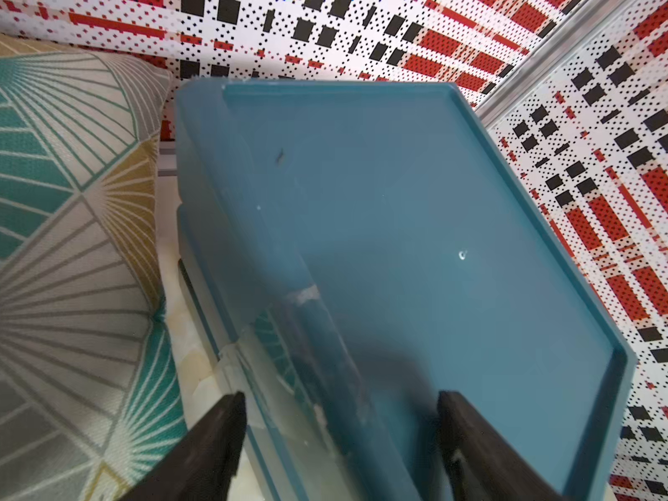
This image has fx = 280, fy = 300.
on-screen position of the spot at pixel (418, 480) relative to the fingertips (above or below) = below
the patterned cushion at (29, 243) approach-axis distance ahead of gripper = 2.0 inches
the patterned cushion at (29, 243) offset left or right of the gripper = left: 5.5 inches
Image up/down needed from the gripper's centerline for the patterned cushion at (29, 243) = up
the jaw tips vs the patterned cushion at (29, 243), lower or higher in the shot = lower
